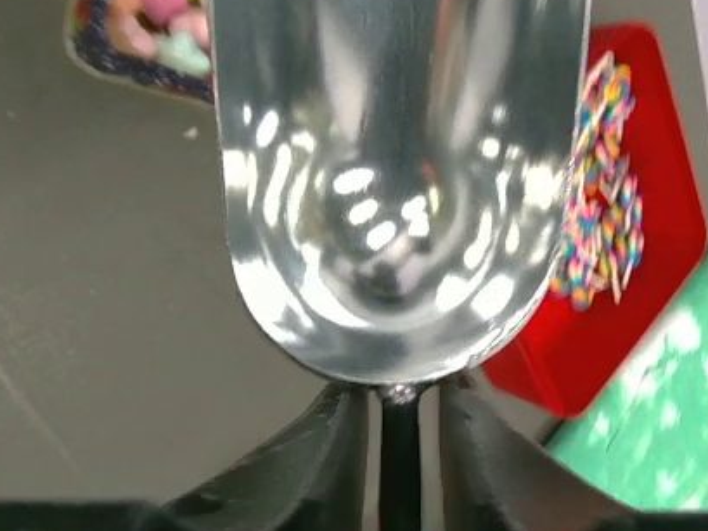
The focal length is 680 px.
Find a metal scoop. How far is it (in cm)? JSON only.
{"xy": [400, 2], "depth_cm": 10.6}
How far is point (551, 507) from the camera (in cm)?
7.4
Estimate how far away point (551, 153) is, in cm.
11.6
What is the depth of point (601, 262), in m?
0.479
